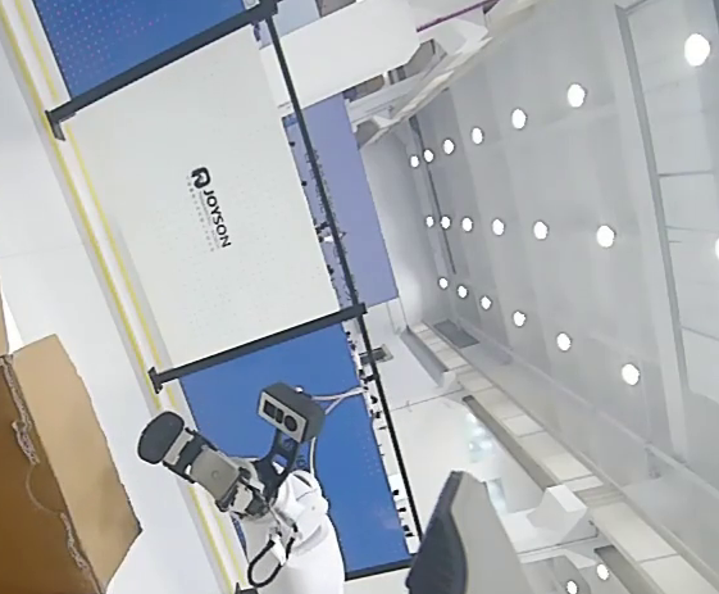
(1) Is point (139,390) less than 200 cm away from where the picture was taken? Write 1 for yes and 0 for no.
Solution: 0
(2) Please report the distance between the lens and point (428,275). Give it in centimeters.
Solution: 867.7 cm
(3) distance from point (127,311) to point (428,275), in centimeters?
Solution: 597.5 cm
